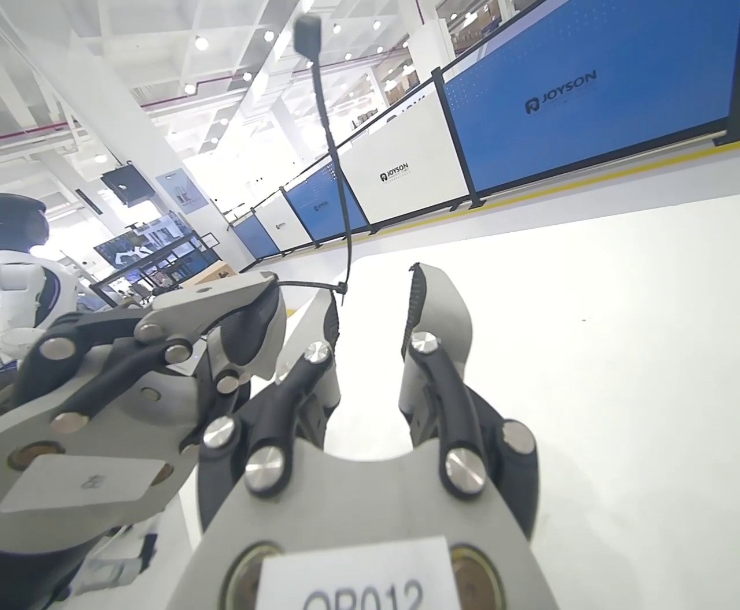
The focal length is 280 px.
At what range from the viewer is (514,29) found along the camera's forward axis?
61.27 inches

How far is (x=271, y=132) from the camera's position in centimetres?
630.5

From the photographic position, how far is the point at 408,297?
0.449 m

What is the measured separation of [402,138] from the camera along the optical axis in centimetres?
226.9

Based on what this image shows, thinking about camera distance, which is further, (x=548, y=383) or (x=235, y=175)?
(x=235, y=175)

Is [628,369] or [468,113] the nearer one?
[628,369]

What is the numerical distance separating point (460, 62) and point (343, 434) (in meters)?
2.344

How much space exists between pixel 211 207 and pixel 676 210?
4.944 metres

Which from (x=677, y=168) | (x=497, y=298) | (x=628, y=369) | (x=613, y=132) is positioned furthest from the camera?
(x=613, y=132)

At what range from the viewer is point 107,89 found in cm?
326.6

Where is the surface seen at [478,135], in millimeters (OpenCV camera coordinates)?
(777, -1163, 1960)

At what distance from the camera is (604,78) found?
4.858ft

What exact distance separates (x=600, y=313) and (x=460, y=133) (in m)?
2.193

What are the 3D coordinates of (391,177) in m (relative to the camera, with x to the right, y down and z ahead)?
(0.164, -1.100, 2.546)

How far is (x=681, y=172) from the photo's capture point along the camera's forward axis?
4.344 ft

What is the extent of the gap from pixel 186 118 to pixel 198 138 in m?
0.396

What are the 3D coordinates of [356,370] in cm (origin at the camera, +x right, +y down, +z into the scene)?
(-2.4, 10.9, 35.5)

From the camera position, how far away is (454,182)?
2.259 meters

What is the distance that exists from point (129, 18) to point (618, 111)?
6.514 m

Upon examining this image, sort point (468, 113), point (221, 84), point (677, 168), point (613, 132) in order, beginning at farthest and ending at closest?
point (221, 84), point (468, 113), point (613, 132), point (677, 168)

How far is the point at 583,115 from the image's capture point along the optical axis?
161.5 centimetres

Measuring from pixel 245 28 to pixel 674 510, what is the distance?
767.8cm

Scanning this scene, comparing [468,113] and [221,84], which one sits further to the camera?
[221,84]
